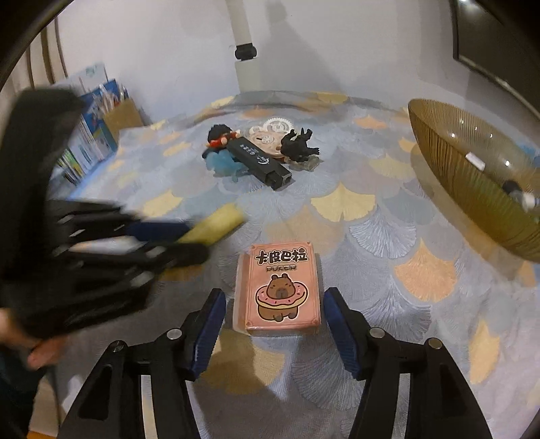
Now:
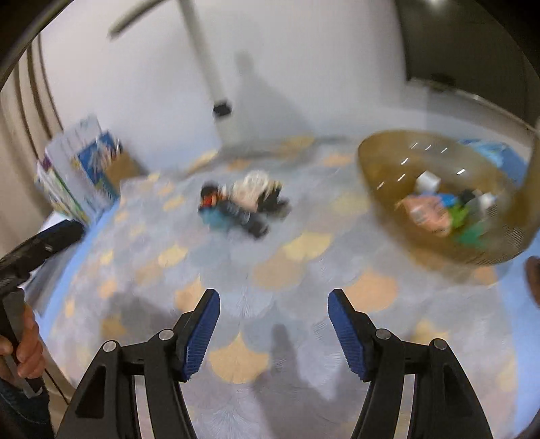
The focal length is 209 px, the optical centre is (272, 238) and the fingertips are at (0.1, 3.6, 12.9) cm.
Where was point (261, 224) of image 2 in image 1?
[283, 171]
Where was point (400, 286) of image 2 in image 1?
[458, 272]
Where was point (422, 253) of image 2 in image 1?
[476, 236]
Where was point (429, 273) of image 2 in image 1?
[483, 260]
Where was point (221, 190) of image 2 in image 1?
[234, 131]
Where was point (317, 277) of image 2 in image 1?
[359, 247]
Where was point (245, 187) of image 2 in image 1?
[264, 133]
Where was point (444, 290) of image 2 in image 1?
[498, 285]
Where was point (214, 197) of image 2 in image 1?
[225, 137]
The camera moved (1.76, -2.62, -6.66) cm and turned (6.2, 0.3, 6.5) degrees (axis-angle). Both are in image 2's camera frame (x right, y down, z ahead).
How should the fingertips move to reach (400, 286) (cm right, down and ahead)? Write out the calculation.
In image 1: (458, 272)
Lens distortion: too large to triangulate
Depth ~ 17.7 cm
Right of the camera ~ 12.8 cm
Down from the camera ~ 4.8 cm
Offset = (right, down, depth) - fingertips = (12.8, 4.8, 17.7) - (0.1, 3.6, 12.9) = (12.7, 1.2, 4.8) cm
Is that point where the fingertips would close? no
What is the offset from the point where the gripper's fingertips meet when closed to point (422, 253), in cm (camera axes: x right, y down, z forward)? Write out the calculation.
In image 1: (476, 236)
Lens distortion: too large to triangulate
Depth ~ 19.2 cm
Right of the camera ~ 17.1 cm
Down from the camera ~ 1.6 cm
Offset = (right, down, depth) - fingertips = (17.1, 1.6, 19.2) - (0.1, 3.6, 12.9) = (17.0, -2.0, 6.3) cm
Is that point where the fingertips would close? no
